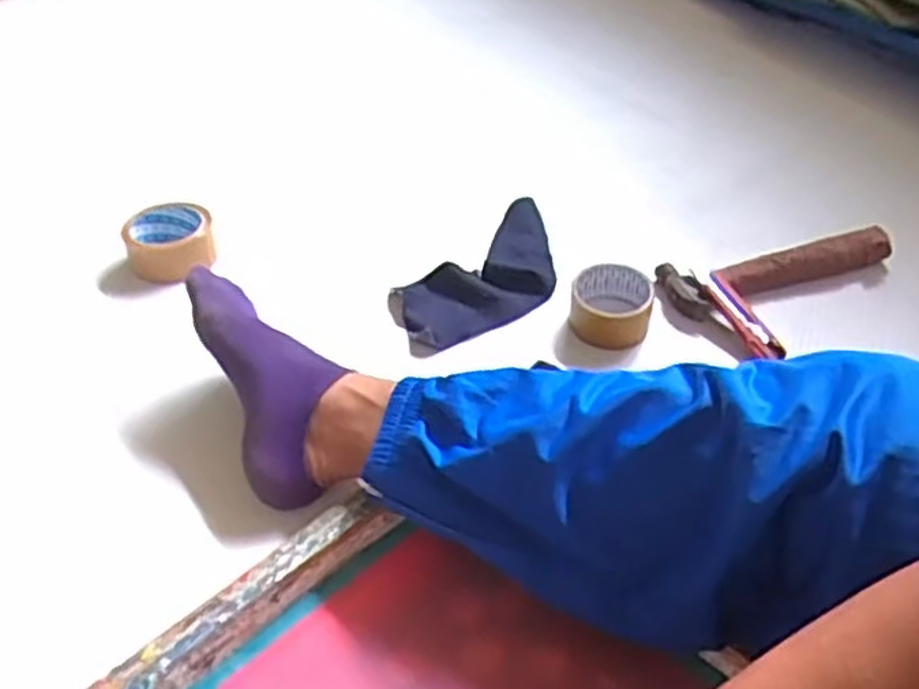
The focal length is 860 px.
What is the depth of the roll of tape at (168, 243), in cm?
97.8
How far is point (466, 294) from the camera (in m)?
0.956
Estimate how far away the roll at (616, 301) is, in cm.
91.1
